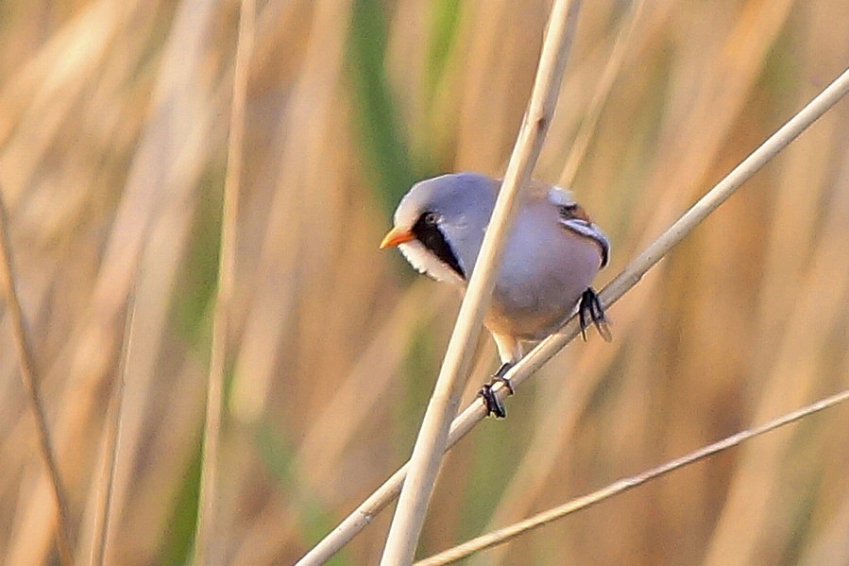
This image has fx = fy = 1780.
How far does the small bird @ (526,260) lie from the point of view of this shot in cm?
Its depth is about 54.5 centimeters.
